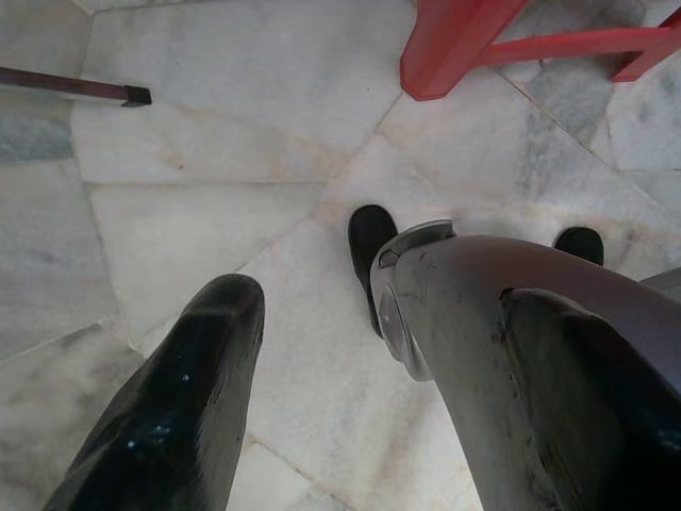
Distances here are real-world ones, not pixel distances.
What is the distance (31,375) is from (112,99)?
0.42m

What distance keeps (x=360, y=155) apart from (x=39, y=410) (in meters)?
0.60

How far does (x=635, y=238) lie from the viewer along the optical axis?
2.062 ft

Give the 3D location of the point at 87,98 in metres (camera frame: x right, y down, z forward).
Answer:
(-0.323, -0.197, 0.542)

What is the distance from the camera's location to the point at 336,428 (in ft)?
2.11

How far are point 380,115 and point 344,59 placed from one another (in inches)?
3.65

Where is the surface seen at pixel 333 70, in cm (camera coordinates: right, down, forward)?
(-1.6, -25.8, 60.6)

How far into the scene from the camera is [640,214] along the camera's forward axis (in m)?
0.62

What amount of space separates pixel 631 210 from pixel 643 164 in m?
0.07

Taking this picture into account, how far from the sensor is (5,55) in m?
0.60

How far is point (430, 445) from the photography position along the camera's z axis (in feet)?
2.13

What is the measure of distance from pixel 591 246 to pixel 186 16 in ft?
2.13

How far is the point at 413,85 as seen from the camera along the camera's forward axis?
581 mm

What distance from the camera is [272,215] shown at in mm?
621

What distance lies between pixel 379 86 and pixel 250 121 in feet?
0.62

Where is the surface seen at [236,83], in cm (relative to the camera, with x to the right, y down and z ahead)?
(-15.1, -24.0, 60.6)

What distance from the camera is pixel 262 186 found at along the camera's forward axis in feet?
2.03

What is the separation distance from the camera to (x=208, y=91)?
1.991ft
